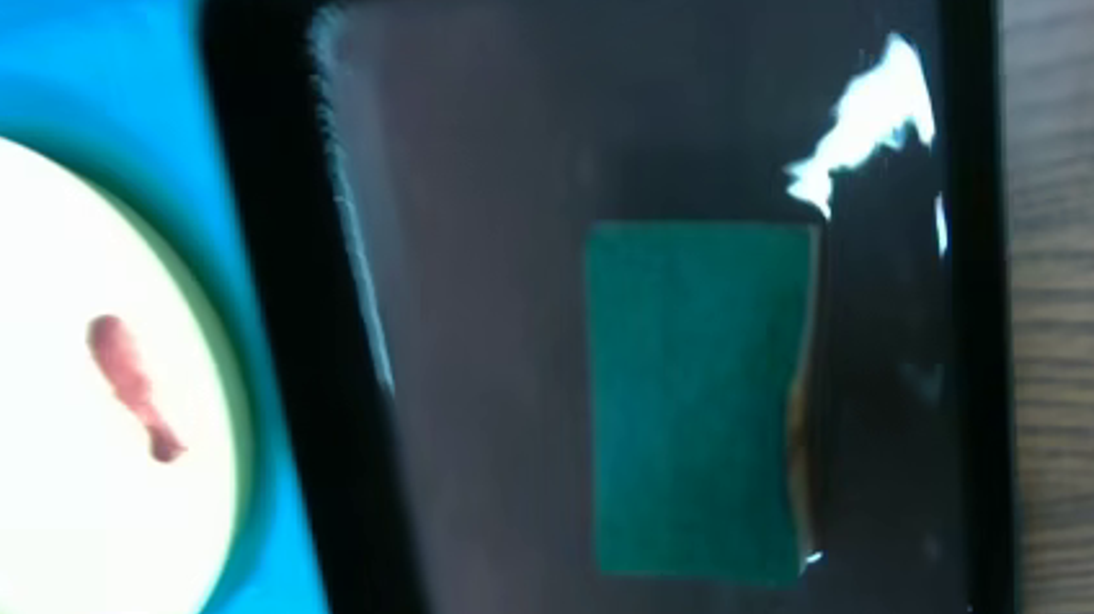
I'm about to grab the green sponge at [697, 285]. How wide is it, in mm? 54 mm, roughly.
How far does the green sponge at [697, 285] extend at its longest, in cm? Roughly 9.2 cm at its longest.
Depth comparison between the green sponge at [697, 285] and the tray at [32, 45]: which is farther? The tray is farther.
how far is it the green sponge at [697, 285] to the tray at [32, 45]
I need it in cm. Around 23.2 cm.
